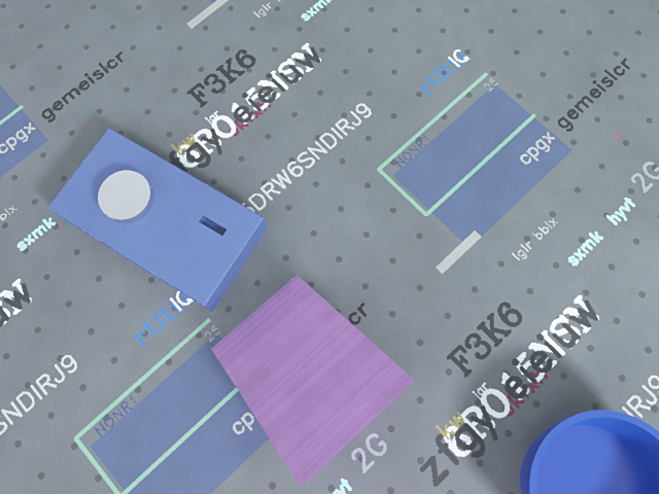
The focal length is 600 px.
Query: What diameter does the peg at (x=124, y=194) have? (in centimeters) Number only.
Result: 3
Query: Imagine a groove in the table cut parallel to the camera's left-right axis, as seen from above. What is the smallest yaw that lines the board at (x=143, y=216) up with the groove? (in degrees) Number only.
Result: 31
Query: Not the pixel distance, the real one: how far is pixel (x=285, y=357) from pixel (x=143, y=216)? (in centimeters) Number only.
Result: 10
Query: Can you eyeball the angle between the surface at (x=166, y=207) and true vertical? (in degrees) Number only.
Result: 90
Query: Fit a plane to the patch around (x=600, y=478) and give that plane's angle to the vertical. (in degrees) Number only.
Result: 90
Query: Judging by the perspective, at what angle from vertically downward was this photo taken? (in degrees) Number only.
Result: 16
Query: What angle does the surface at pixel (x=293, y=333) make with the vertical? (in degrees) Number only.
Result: 49
